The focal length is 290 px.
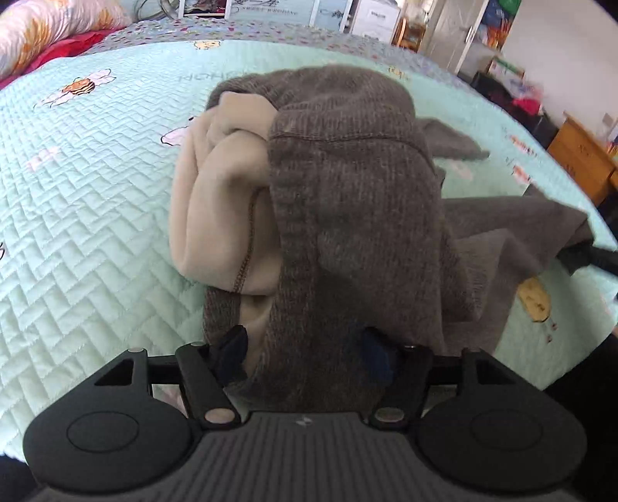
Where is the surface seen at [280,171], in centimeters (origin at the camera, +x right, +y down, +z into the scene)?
(-0.9, -3.3, 10.2)

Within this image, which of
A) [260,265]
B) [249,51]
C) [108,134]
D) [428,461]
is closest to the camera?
[428,461]

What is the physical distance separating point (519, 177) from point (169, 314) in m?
0.58

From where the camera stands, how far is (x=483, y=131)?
52.8 cm

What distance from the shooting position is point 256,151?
0.11m

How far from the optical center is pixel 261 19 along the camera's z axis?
1582 mm

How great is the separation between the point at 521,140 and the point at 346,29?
1897mm

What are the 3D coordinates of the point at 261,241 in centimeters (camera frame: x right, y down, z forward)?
(-1.9, -0.9, 12.7)

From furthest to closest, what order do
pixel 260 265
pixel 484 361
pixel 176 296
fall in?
pixel 176 296, pixel 260 265, pixel 484 361

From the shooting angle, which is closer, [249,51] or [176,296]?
[176,296]

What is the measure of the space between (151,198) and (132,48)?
0.72 m

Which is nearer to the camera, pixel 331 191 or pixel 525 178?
pixel 331 191

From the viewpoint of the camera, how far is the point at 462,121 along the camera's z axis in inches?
20.52

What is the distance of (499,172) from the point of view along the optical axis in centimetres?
39.2

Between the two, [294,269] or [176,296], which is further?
[176,296]

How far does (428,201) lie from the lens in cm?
10.2

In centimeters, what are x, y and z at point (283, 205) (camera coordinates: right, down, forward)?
(-0.8, -2.1, 10.6)

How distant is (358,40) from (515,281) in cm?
132.6

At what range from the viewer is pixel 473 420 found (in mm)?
51

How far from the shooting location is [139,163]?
0.23 metres

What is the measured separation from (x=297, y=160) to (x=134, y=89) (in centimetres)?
42.7

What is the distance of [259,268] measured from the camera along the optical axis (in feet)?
0.42

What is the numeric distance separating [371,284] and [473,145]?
1.544 feet
